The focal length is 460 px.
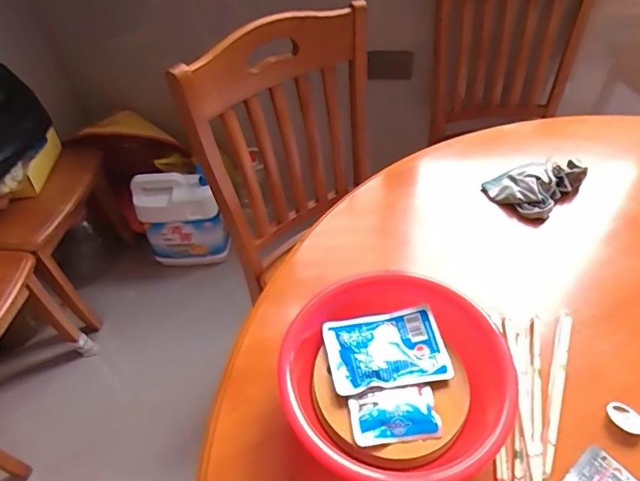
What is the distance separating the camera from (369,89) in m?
1.427

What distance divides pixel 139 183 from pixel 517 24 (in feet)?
3.826

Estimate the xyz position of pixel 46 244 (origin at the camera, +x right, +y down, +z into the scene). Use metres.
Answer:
(-0.700, 0.011, 1.179)

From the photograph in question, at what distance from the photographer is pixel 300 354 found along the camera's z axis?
1.677 feet

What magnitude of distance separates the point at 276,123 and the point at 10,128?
73.8 centimetres

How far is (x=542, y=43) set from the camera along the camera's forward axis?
1.233m

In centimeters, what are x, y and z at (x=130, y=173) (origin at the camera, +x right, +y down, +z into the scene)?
(-61.5, -21.8, 149.1)

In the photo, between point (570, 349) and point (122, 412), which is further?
point (122, 412)

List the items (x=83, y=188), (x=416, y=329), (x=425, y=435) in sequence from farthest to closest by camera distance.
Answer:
1. (x=83, y=188)
2. (x=416, y=329)
3. (x=425, y=435)

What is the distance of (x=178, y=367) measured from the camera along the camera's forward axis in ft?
4.435

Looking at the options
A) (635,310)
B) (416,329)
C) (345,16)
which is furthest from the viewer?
(345,16)

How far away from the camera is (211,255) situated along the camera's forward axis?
1.608 m

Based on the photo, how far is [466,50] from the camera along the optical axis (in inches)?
49.25

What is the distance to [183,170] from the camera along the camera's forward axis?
150.1 centimetres

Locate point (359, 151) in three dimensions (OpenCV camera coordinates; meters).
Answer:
(0.095, -0.214, 1.106)

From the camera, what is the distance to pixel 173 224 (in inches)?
57.63

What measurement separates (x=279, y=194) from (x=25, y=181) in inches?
26.73

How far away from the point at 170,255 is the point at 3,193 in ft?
1.705

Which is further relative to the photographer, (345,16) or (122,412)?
(122,412)

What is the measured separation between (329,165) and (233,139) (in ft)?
0.956

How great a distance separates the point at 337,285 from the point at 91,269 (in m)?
1.254

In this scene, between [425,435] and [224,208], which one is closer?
[425,435]

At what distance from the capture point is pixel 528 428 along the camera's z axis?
1.540 feet
